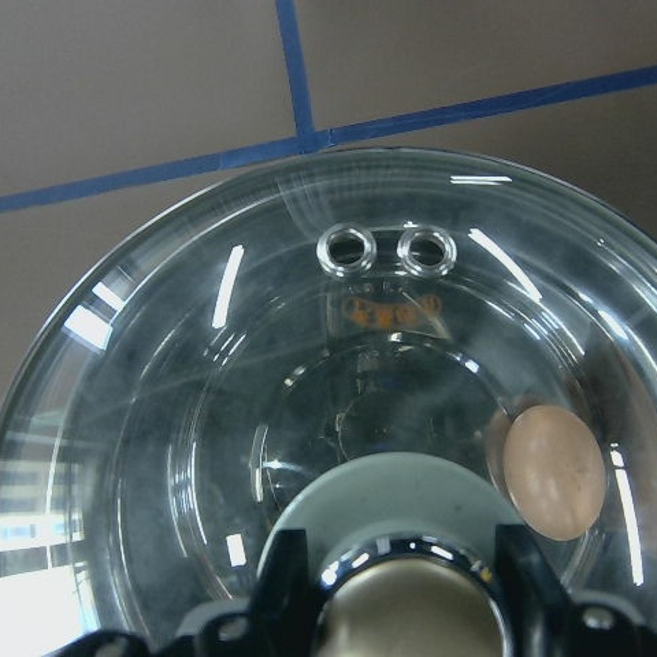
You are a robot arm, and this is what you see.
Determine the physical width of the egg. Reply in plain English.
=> About 1.6 inches.
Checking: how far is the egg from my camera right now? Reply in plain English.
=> The camera is 10.4 inches from the egg.
